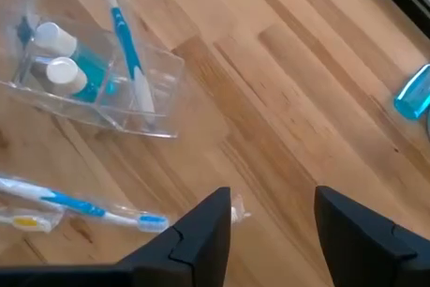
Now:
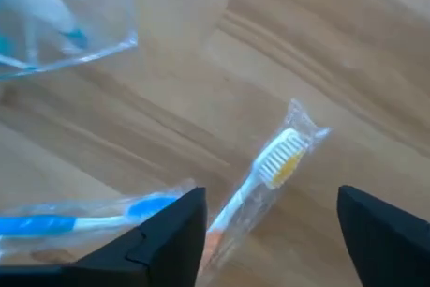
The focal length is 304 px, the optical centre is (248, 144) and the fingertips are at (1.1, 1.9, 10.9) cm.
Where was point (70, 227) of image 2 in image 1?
[102, 215]
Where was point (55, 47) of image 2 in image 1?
[136, 124]
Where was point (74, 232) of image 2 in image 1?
[101, 218]
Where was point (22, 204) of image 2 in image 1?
[81, 193]
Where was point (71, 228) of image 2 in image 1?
[102, 215]
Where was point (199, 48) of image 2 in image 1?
[204, 151]
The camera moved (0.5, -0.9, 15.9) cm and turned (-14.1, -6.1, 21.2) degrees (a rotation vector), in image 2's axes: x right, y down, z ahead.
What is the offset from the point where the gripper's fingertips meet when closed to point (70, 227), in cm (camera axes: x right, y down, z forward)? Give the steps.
In image 1: (102, 215)
Lens distortion: small
Without the rotation = (102, 215) rotated by (14.1, 6.1, -21.2) degrees = (164, 177)
Parallax in x = 164 − 70 = 94 px
Pixels from centre = 164 − 248 = -84 px
Depth = (focal length × move right − pixels from centre × move ahead) ÷ parallax = (304 × 0.5 − (-84) × 15.9) ÷ 94 = (152 − (-1335.6)) ÷ 94 = 1487.6 ÷ 94 = 15.8 cm
Right of the camera = (x − centre x) × depth ÷ focal length = (70 − 248) × 15.8 ÷ 304 = -9.3 cm
Down from the camera = (y − centre y) × depth ÷ focal length = (227 − 144) × 15.8 ÷ 304 = 4.3 cm
From the fingertips = (right, down, depth) − fingertips = (-9.3, 4.3, 15.8) − (1.1, 1.9, 10.9) = (-10.4, 2.4, 4.9) cm
Is that point where the fingertips would close? no
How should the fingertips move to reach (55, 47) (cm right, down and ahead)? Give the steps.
In image 1: (136, 124)
Lens distortion: small
Without the rotation = (136, 124) rotated by (14.1, 6.1, -21.2) degrees = (155, 87)
Parallax in x = 155 − 55 = 100 px
Pixels from centre = 155 − 248 = -93 px
Depth = (focal length × move right − pixels from centre × move ahead) ÷ parallax = (304 × 0.5 − (-93) × 15.9) ÷ 100 = (152 − (-1478.7)) ÷ 100 = 1630.7 ÷ 100 = 16.3 cm
Right of the camera ≈ -10.5 cm
Down from the camera ≈ -5.3 cm
From the fingertips = (right, down, depth) − fingertips = (-10.5, -5.3, 16.3) − (1.1, 1.9, 10.9) = (-11.6, -7.2, 5.4) cm
Is that point where the fingertips would close? no
